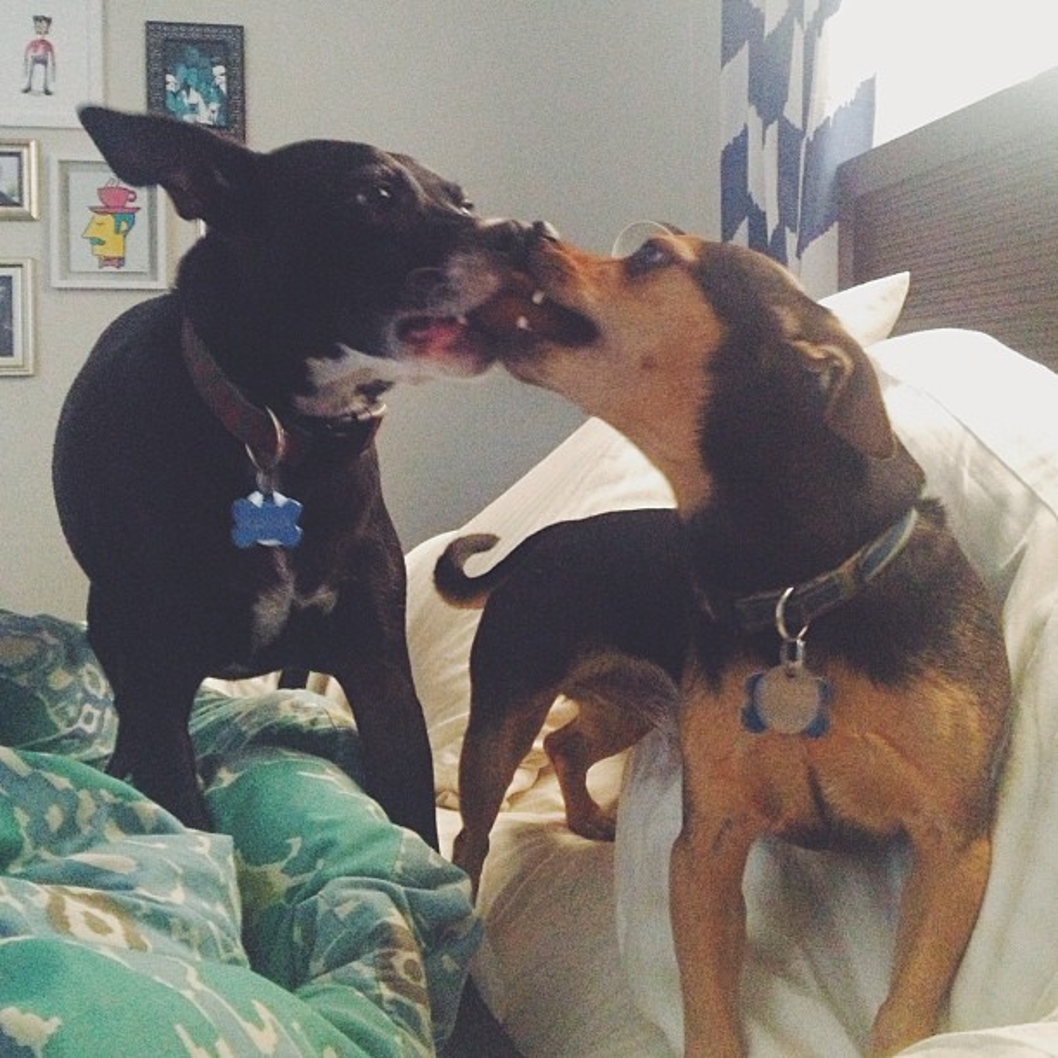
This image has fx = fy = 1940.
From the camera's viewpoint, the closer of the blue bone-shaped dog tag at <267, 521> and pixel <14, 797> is pixel <14, 797>.
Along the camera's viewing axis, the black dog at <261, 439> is 112.9 cm out.
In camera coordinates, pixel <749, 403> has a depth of 99.6 cm.
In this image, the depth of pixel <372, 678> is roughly 119.0 cm.
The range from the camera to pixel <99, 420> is 119.5 cm.
